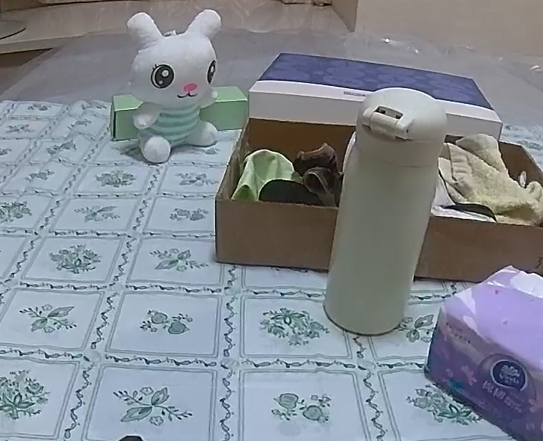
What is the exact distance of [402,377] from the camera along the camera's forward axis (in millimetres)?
382

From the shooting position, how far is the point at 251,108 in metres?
0.78

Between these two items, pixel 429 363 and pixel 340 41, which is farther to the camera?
pixel 340 41

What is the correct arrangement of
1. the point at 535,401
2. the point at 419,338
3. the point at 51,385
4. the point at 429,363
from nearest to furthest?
1. the point at 535,401
2. the point at 51,385
3. the point at 429,363
4. the point at 419,338

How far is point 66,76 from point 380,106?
838 millimetres

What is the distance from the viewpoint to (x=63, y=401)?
13.51 inches

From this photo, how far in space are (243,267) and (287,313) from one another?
0.239 ft

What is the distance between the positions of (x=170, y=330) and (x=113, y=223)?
0.591ft

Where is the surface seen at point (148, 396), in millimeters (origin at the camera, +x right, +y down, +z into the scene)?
(-85, 116, 357)

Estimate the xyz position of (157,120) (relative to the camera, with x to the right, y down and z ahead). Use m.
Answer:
(-0.144, -0.127, 0.685)

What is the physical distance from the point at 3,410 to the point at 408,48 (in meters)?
1.28

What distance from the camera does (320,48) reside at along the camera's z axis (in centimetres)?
124.8

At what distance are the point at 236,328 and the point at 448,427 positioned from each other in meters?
0.18

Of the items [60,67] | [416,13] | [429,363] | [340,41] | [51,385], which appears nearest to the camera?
[51,385]

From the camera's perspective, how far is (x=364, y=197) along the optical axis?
0.38 meters

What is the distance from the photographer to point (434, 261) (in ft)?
1.58

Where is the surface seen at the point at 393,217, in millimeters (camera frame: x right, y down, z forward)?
(84, -3, 380)

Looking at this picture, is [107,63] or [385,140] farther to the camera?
[107,63]

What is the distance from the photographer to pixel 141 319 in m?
0.43

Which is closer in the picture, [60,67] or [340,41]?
[60,67]

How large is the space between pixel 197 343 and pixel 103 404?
0.292 ft

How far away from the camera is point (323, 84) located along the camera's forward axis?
808mm

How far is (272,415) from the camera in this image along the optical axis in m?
0.35
